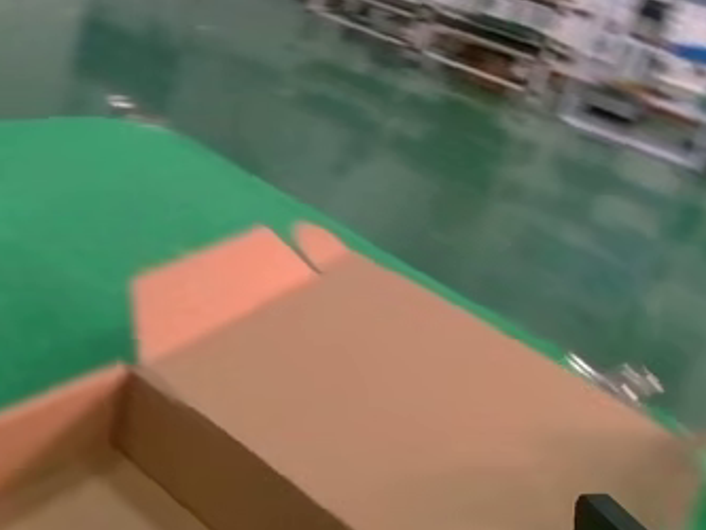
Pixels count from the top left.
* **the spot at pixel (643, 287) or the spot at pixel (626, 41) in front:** spot at pixel (643, 287)
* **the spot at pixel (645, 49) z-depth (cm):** 474
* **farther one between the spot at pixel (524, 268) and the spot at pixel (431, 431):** spot at pixel (524, 268)
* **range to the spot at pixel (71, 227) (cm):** 68
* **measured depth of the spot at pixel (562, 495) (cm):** 46
